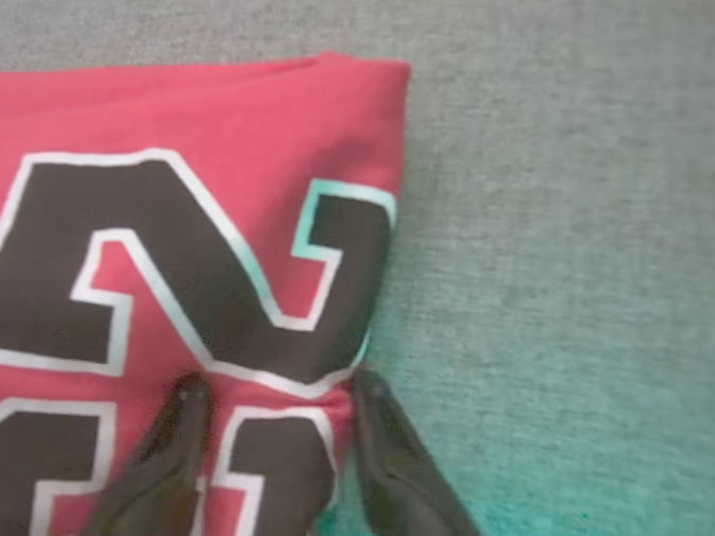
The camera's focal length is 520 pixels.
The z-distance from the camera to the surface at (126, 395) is 3 inches.
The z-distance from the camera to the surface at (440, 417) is 4 inches.
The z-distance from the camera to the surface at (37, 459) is 3 inches.
